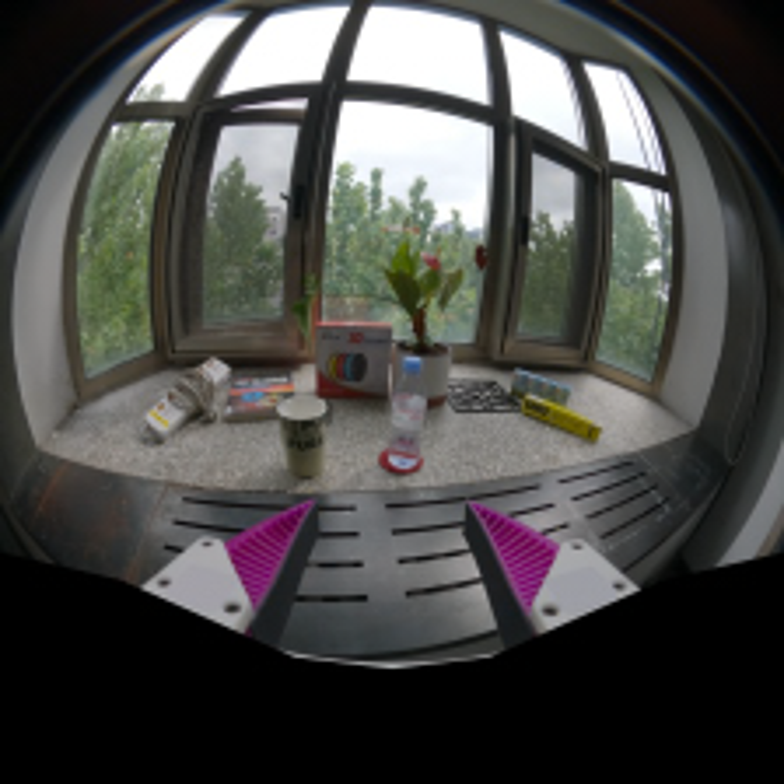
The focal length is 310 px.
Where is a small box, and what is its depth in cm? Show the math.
Position in the image: (351, 358)
Edge pixels: (316, 360), (390, 360)
Apparent size = 390 − 316 = 74 px
Actual size ≈ 20.4 cm
Distance = focal length × actual size / apparent size = 310 × 20.4 / 74 = 85.5 cm
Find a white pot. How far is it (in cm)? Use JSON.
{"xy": [435, 365], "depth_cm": 81.0}
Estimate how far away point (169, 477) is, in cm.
47.1
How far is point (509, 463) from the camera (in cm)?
63.0
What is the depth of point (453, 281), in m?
0.819
